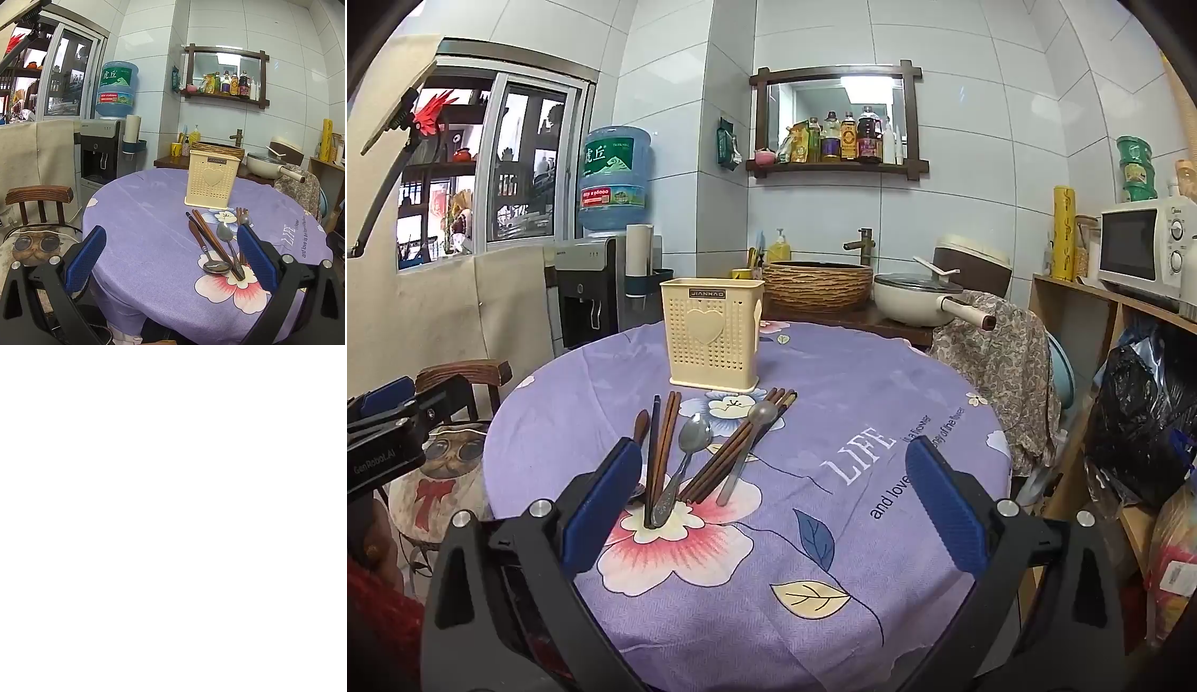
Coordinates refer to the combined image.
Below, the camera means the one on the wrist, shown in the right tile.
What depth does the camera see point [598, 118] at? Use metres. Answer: 1.02 metres
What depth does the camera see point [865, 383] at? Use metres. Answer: 0.48 metres
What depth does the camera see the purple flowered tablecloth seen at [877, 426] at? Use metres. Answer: 0.37 metres
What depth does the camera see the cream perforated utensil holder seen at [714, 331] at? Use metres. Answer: 0.45 metres
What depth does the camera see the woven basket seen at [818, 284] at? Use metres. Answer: 0.95 metres
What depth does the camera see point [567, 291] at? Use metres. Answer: 1.01 metres
